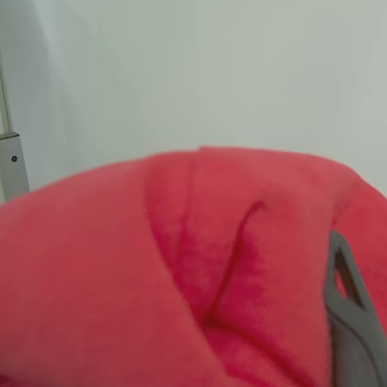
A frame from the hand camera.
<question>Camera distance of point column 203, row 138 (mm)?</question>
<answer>846 mm</answer>
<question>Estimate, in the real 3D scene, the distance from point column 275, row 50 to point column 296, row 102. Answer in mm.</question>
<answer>89 mm</answer>
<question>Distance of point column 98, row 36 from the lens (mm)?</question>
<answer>944 mm</answer>
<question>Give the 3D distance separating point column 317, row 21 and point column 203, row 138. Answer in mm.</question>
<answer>314 mm</answer>
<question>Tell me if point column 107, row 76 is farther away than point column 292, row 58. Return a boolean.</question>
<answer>true</answer>
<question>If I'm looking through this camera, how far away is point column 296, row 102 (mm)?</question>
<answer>692 mm</answer>
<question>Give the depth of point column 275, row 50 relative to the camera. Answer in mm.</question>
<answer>690 mm</answer>
